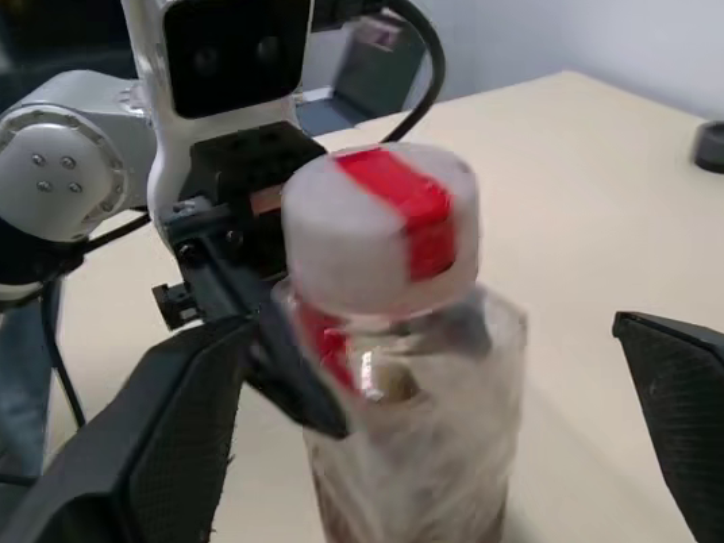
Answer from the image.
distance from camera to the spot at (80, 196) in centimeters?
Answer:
24.5 centimeters, roughly.
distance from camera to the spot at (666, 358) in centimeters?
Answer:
8.4 centimeters, roughly.
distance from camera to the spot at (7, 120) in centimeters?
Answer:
22.9 centimeters, roughly.
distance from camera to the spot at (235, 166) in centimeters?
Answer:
16.6 centimeters, roughly.
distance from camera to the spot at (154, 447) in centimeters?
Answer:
6.3 centimeters, roughly.
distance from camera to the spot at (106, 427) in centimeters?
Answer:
6.5 centimeters, roughly.
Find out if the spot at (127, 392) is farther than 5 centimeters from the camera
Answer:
Yes.
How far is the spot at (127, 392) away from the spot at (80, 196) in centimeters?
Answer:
20.6 centimeters
